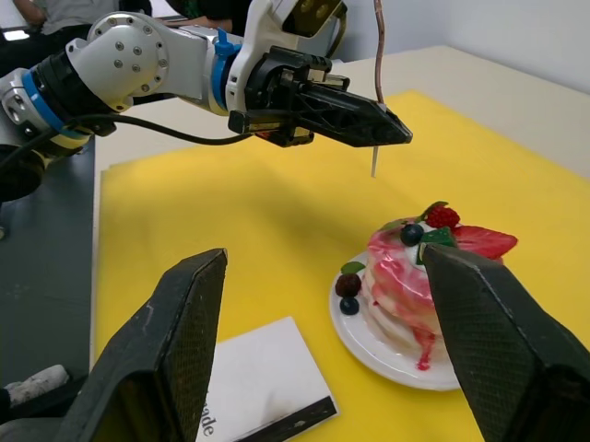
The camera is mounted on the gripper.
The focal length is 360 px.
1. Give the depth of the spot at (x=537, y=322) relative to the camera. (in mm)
63 mm
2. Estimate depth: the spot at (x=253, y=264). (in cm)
29.5 cm
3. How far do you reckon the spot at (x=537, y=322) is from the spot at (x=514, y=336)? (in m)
0.005 m
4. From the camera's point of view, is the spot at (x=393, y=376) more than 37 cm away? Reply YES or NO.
NO
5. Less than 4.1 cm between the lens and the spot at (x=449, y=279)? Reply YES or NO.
NO
